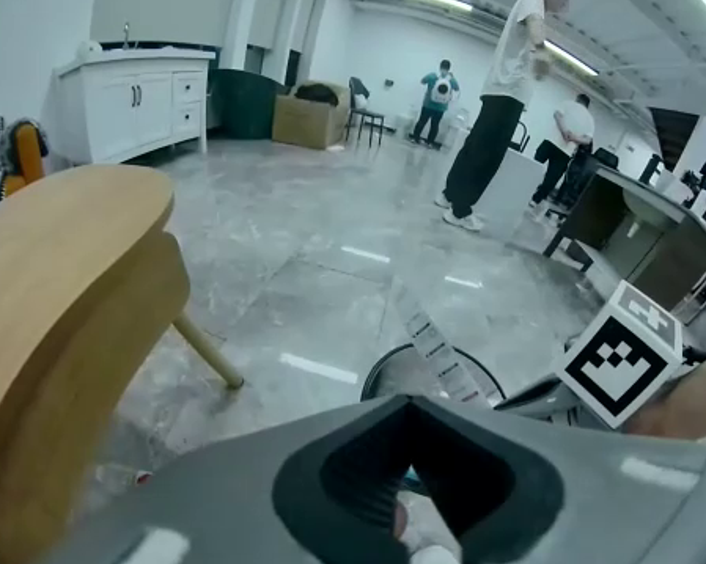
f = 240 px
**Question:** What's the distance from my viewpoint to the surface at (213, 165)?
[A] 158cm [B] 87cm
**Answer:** A

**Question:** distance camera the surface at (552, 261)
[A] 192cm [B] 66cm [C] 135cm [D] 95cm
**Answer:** C

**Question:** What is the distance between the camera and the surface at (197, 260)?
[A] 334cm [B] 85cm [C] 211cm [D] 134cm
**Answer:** B

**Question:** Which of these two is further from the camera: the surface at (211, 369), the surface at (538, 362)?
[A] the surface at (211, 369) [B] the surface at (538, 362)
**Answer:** B

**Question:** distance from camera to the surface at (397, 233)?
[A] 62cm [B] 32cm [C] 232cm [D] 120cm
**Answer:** D

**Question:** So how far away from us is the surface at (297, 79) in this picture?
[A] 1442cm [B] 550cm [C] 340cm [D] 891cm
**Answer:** C

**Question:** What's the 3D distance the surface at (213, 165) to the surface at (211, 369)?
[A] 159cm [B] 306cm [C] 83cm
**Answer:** A

